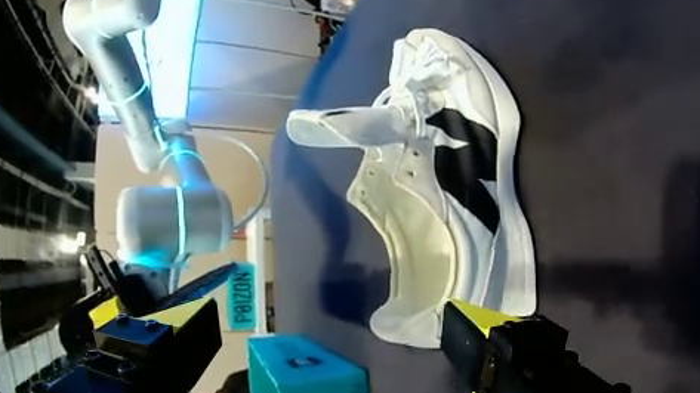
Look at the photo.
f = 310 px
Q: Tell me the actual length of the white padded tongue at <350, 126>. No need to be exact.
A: 85 millimetres
